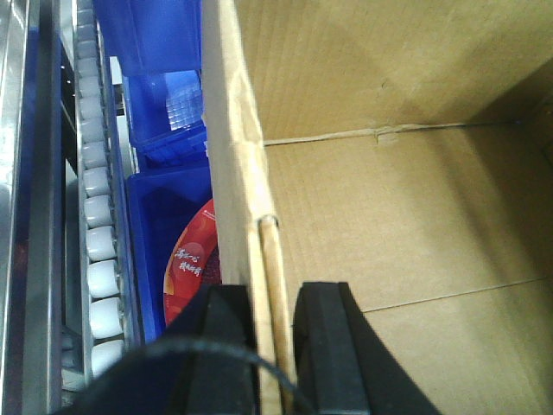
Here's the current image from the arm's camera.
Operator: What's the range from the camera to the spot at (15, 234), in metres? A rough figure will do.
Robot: ~0.38 metres
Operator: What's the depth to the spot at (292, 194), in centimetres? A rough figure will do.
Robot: ~33 centimetres
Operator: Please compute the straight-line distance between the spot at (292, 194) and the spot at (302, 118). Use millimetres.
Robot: ~59 millimetres
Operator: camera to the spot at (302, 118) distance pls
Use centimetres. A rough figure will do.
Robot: ~33 centimetres
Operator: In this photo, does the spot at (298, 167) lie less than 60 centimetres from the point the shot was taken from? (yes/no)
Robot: yes
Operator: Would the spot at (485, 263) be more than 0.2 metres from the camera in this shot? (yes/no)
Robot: yes
